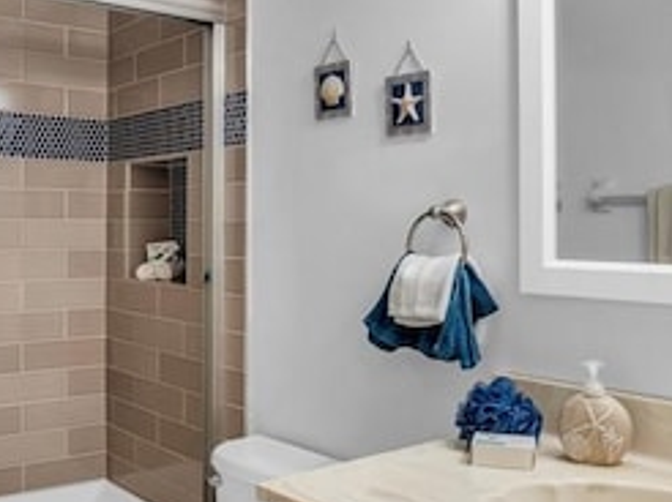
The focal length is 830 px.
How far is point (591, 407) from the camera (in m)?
1.383
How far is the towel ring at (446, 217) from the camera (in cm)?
171.4
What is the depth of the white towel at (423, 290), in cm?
164.6
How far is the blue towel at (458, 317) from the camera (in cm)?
161.7
